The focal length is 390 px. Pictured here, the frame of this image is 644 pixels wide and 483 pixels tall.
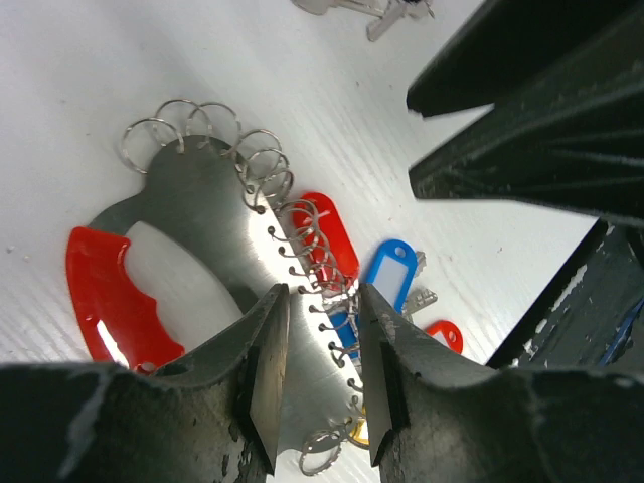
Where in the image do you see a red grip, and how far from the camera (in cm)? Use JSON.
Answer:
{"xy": [96, 302], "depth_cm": 14.5}

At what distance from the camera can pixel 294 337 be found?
0.179 meters

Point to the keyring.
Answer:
(184, 102)

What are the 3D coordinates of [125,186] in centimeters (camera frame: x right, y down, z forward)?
(-8.0, -2.1, 15.4)

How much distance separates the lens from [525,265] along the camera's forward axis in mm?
247

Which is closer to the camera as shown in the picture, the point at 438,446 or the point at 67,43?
the point at 438,446

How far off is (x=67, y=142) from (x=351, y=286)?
0.132 m

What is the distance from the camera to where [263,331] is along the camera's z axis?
3.84 inches

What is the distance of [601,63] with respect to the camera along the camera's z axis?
71mm

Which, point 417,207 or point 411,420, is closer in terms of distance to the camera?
point 411,420

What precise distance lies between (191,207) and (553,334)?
23.4 cm

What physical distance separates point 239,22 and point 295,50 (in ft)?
0.091

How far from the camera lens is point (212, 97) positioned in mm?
170

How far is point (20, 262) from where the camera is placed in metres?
0.139

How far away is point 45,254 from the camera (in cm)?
14.2

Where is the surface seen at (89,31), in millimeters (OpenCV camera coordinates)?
(-93, -82, 151)

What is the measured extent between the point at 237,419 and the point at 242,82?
152mm

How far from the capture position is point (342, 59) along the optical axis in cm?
19.9

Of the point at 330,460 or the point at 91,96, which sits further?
the point at 330,460
